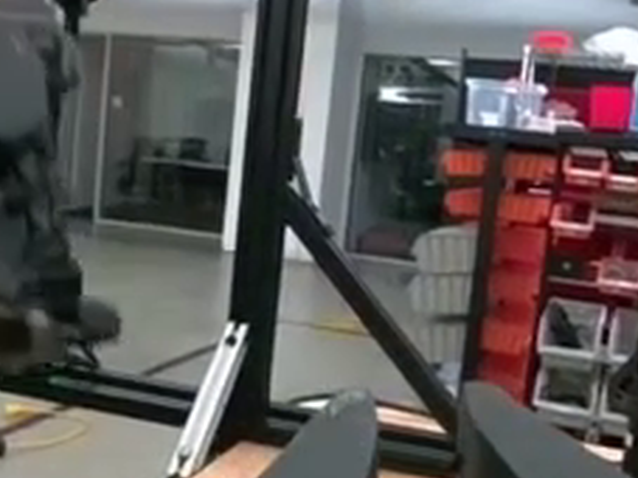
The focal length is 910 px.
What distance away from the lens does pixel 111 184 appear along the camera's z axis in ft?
17.532

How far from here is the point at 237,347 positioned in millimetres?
829

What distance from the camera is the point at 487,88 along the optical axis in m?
3.193

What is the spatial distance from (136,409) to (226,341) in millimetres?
132

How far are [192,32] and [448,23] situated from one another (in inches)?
59.78

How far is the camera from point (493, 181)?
9.828ft

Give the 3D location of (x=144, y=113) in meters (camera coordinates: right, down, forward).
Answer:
(-1.025, -0.733, 5.343)

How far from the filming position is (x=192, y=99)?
5304 millimetres

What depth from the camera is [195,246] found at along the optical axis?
5.279 m

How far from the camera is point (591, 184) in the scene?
2.538 m

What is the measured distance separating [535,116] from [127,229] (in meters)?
2.920

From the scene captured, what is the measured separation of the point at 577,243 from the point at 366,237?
9.179 feet

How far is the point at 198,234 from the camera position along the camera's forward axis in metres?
5.250

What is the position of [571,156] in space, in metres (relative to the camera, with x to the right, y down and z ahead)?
(0.749, -0.243, 2.676)

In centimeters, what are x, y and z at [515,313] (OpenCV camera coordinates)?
(64.6, 24.6, 295.2)

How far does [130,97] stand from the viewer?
5.358m
